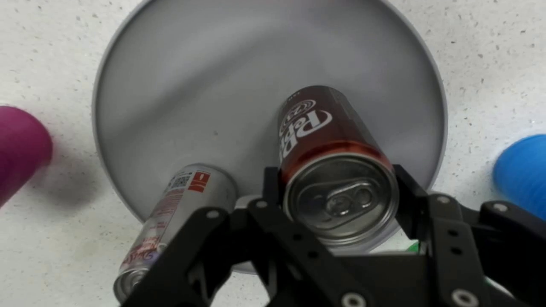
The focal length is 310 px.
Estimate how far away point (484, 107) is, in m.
0.23
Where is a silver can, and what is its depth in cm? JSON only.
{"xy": [170, 217], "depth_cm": 20.2}
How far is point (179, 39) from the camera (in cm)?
21.2
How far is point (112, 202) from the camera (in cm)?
29.1
